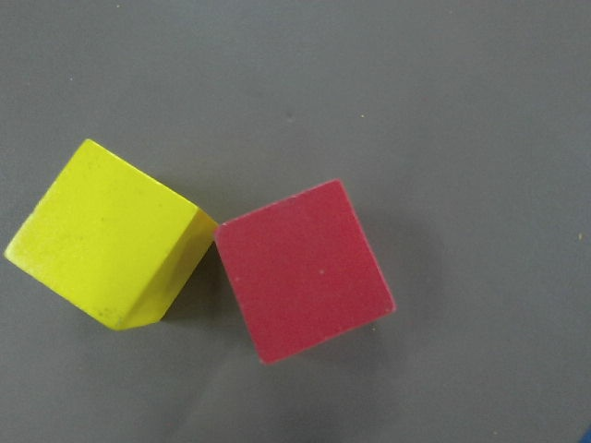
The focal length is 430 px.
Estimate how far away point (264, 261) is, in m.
0.146
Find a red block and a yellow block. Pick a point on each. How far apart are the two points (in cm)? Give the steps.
Red block: at (307, 279), depth ~ 14.5 cm
Yellow block: at (112, 239), depth ~ 14.8 cm
Offset across the image ~ 6.8 cm
Depth offset = 14.8 - 14.5 = 0.3 cm
Straight-line distance = sqrt(offset across the image**2 + depth offset**2) = sqrt(6.8**2 + 0.3**2) = 6.8 cm
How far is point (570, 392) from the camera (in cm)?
18.8
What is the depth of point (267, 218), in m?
0.148
